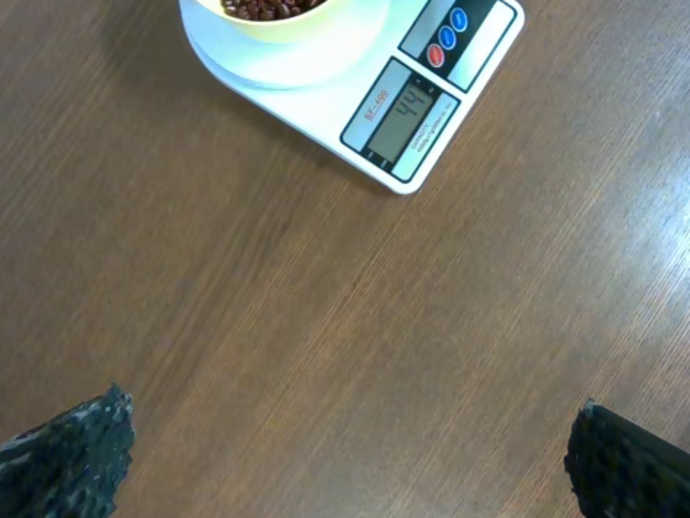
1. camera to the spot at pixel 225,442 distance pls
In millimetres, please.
328 mm
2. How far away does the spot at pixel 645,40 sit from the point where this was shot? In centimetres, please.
32.1 cm
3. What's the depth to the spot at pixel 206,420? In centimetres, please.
33.1 cm
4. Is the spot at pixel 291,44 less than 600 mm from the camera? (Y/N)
Y
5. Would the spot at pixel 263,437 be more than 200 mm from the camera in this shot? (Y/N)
Y
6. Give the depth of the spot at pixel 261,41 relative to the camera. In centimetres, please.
29.7 cm
